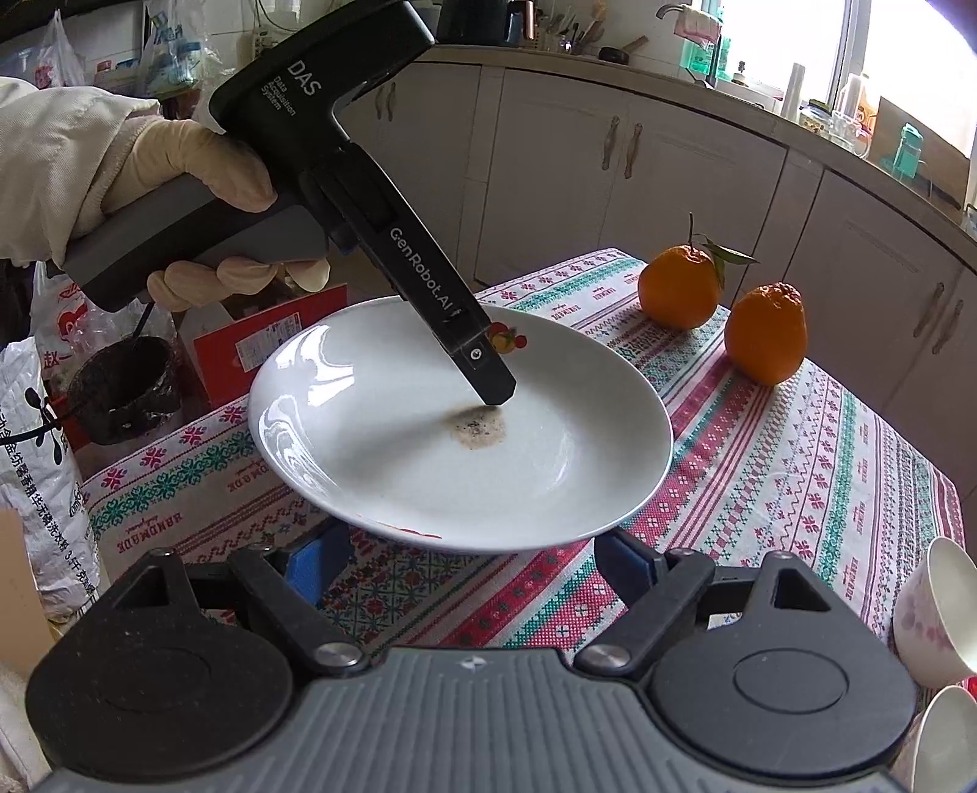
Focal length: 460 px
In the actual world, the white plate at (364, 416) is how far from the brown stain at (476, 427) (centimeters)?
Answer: Measured in 3D, the distance from the white plate at (364, 416) to the brown stain at (476, 427) is 4.5cm.
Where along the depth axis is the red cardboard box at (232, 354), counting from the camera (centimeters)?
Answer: The range from the camera to the red cardboard box at (232, 354) is 70.9cm.
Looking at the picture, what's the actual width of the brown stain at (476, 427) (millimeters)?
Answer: The real-world width of the brown stain at (476, 427) is close to 21mm.
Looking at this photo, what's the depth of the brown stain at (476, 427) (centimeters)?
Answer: From the lens, the brown stain at (476, 427) is about 18.0cm away.
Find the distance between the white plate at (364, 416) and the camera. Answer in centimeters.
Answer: The camera sees the white plate at (364, 416) at a depth of 17.9cm.
